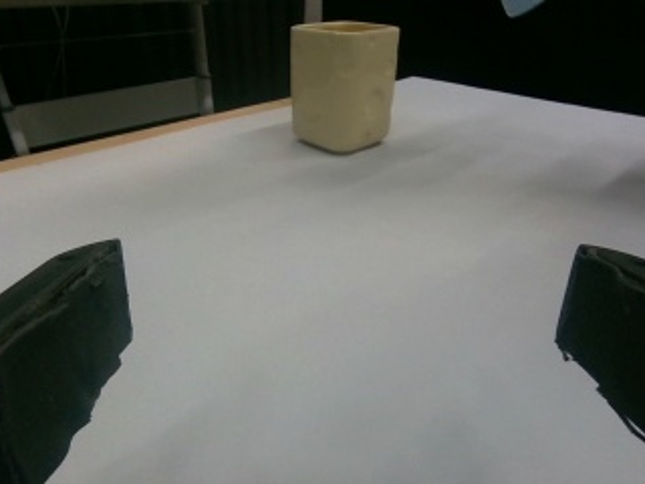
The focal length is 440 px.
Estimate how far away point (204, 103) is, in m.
1.69
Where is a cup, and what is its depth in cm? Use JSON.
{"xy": [343, 85], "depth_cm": 39.7}
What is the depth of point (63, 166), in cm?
41.3
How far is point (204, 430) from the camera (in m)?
0.17
